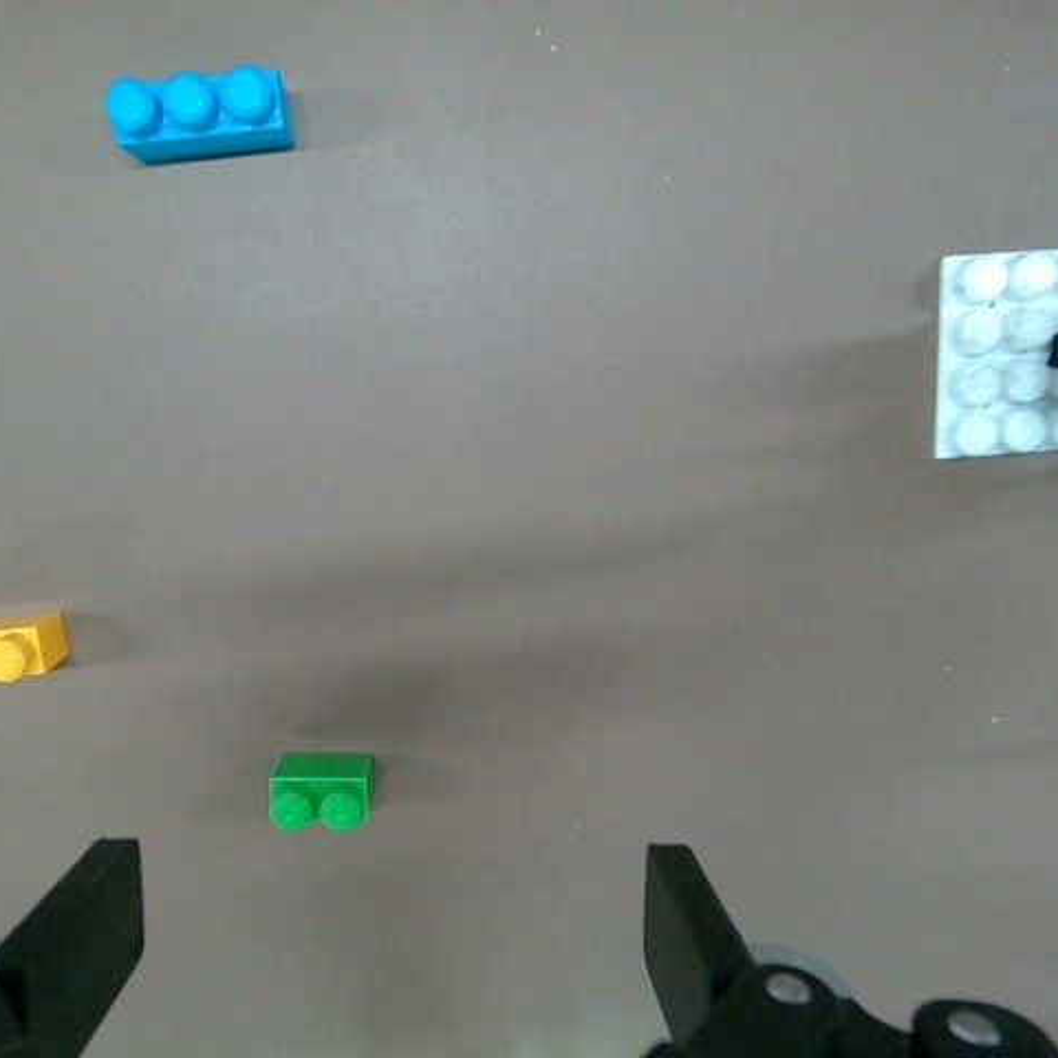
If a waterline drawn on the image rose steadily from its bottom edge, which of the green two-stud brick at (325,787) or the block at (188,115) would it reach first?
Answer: the green two-stud brick
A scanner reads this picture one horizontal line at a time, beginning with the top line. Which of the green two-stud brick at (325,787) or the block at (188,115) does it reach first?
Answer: the block
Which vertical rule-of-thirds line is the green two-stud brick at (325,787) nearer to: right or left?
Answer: left
